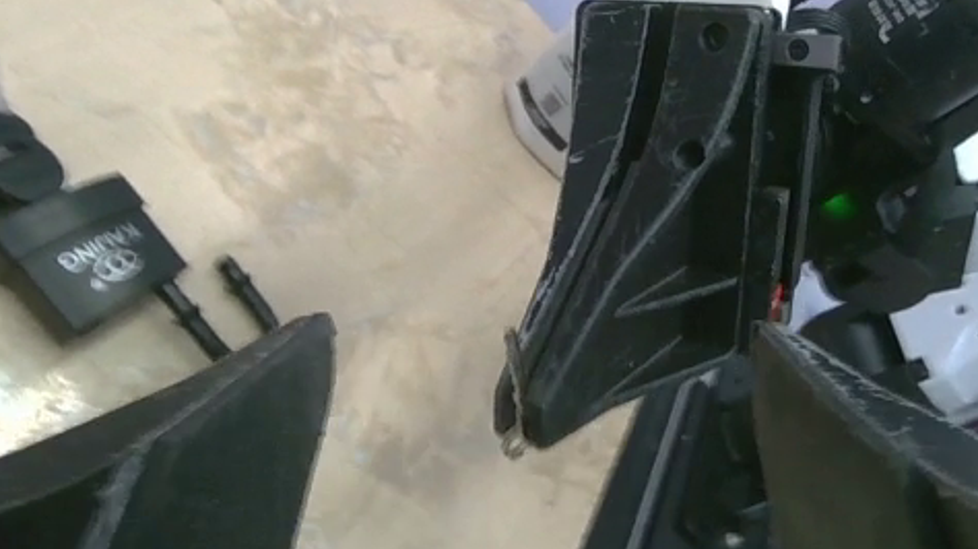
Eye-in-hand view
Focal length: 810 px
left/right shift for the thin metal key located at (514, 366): 0.007 metres left.
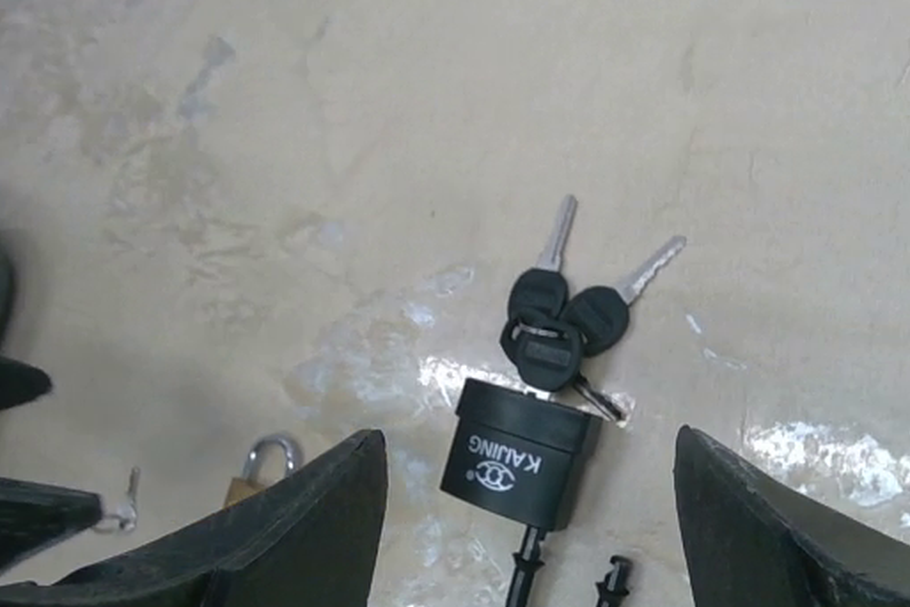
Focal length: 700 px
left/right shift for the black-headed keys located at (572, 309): 0.017 metres right.
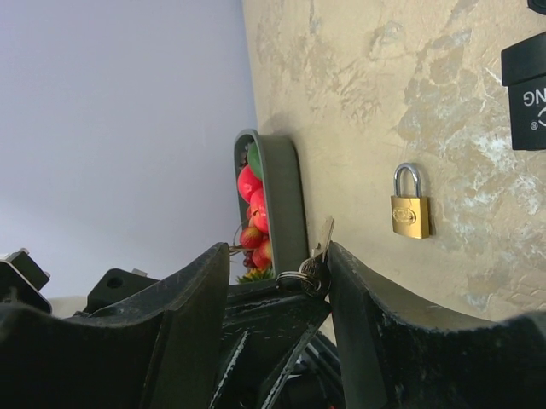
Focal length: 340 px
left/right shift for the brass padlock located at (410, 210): 0.102 metres right.
